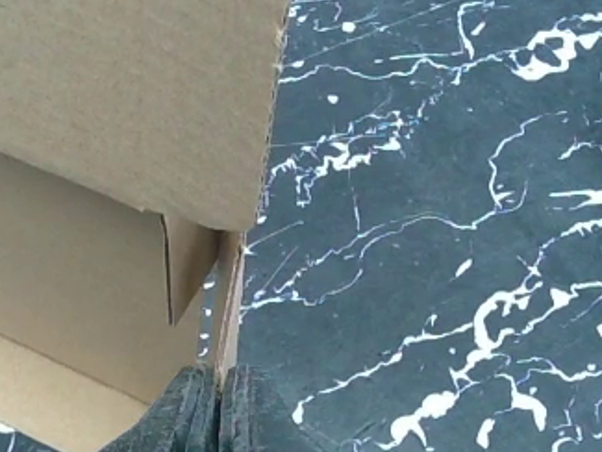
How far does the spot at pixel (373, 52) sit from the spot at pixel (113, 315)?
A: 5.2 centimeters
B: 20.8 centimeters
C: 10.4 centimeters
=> B
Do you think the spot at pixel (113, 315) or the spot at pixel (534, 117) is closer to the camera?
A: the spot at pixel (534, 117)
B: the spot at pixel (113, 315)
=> B
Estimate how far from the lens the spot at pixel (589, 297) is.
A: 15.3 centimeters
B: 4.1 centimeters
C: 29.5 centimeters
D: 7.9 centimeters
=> C
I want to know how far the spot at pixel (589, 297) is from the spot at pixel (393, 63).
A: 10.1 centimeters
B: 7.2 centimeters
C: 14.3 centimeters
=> C
